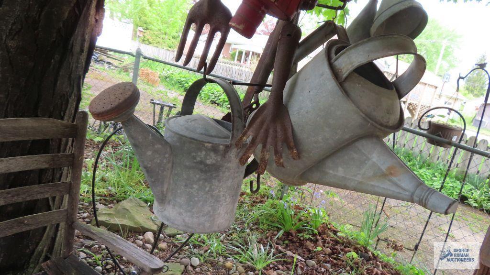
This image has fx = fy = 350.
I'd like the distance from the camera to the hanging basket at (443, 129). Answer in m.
1.853 m
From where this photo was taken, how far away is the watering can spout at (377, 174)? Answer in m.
0.585 m
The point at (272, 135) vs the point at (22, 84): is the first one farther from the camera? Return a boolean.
false
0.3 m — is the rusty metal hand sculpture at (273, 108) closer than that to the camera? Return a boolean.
false
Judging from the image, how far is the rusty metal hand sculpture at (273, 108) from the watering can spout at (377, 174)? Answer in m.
0.214 m
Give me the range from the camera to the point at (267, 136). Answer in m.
0.650 m
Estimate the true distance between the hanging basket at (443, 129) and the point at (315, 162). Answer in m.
1.532 m
